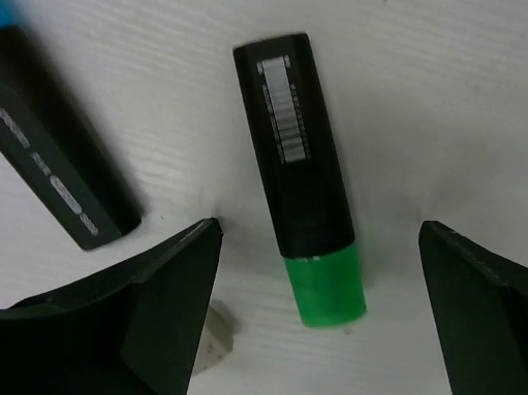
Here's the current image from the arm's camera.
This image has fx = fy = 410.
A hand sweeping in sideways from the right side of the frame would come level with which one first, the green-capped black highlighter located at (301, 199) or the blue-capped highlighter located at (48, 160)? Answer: The green-capped black highlighter
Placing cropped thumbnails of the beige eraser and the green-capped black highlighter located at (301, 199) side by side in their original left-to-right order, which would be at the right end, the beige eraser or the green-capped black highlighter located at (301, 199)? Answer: The green-capped black highlighter
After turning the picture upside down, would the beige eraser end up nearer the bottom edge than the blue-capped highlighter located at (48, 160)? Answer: No
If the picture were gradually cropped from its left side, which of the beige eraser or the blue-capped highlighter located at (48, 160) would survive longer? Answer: The beige eraser
